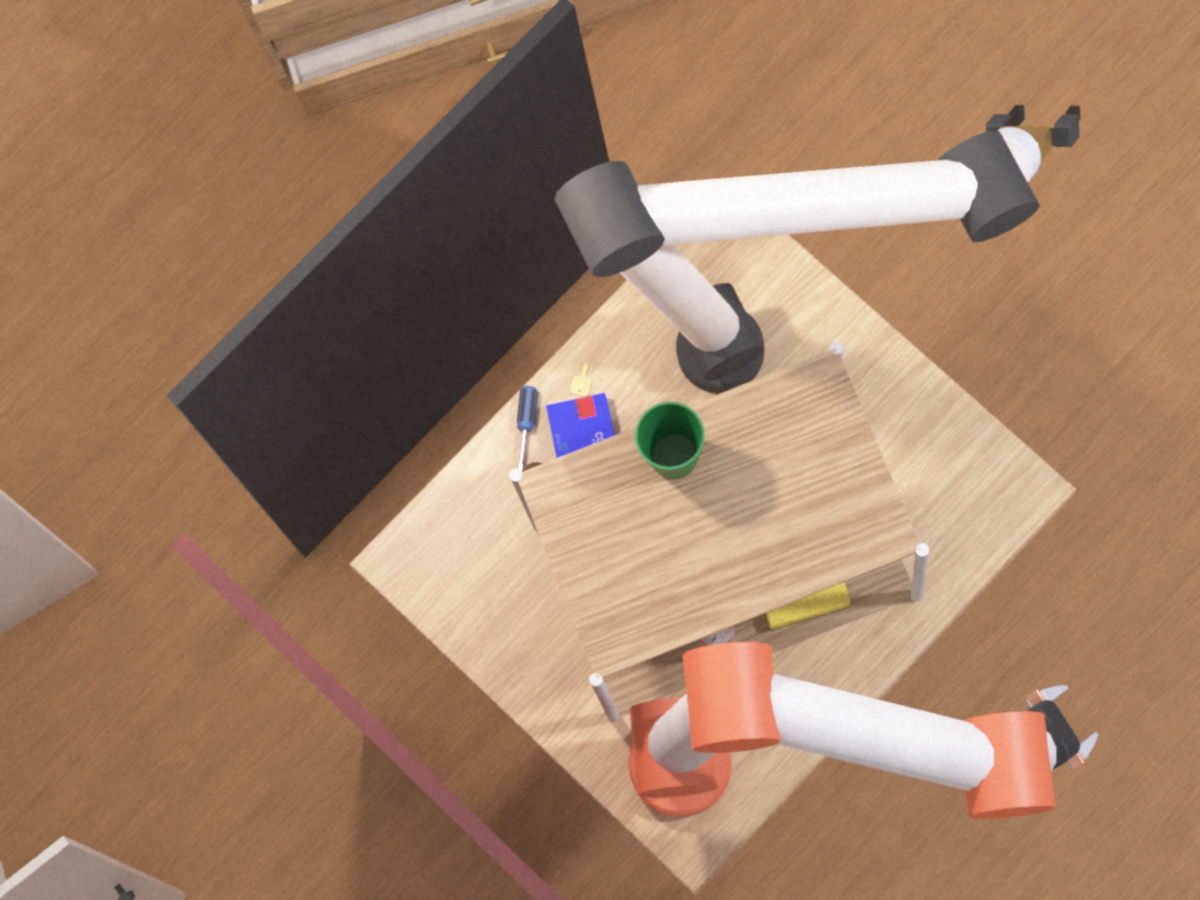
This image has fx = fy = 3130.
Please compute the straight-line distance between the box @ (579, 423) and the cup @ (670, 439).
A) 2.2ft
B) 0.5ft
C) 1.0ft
C) 1.0ft

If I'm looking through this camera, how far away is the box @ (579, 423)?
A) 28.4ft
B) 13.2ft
B) 13.2ft

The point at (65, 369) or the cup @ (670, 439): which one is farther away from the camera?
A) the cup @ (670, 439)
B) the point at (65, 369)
B) the point at (65, 369)

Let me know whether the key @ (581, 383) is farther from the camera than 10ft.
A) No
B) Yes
B) Yes

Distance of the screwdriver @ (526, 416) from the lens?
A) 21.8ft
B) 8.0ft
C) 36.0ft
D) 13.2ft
D) 13.2ft

